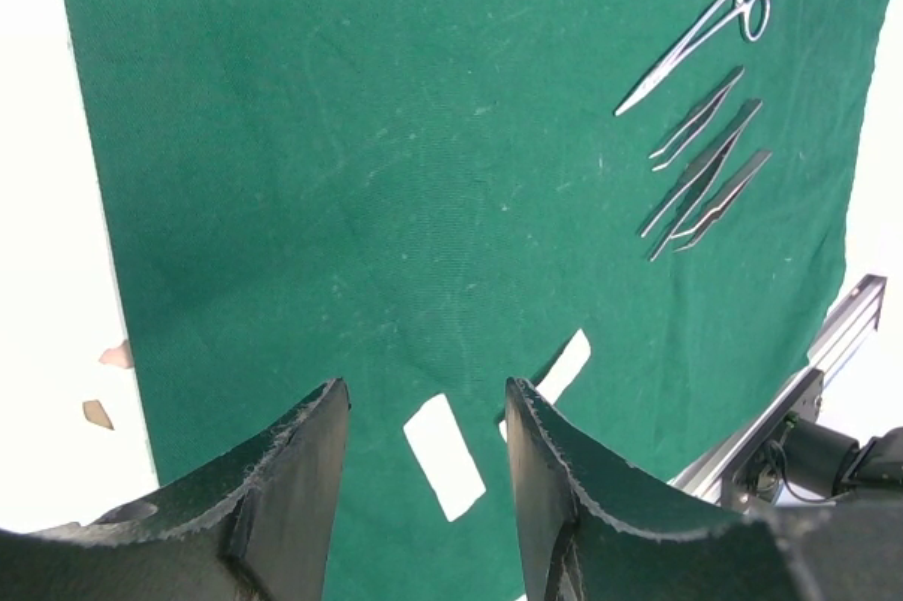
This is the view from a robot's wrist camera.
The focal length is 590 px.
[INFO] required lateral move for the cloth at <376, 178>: Left
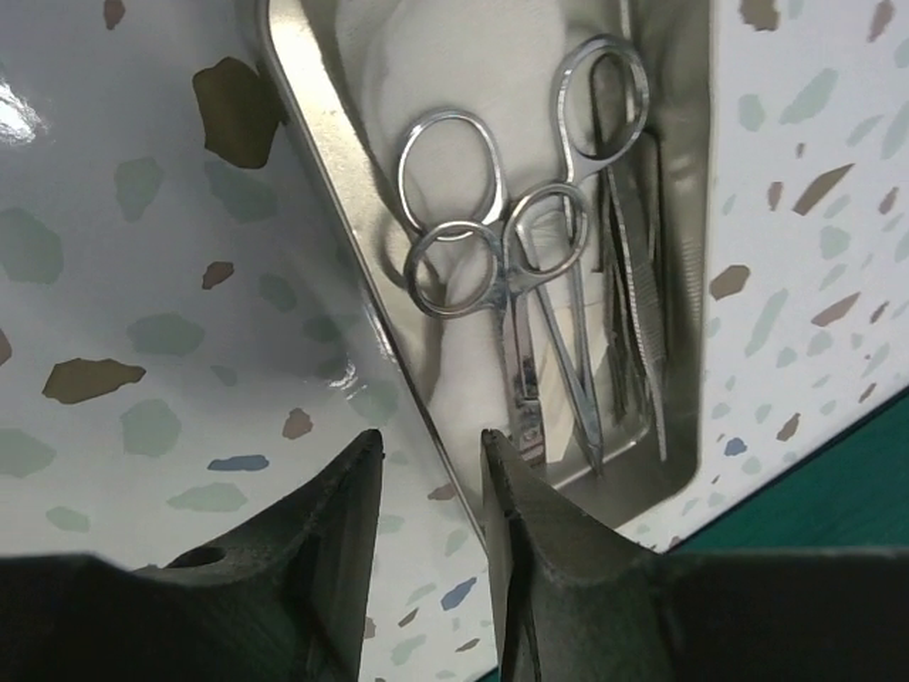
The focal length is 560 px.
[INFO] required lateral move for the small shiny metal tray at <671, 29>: Right
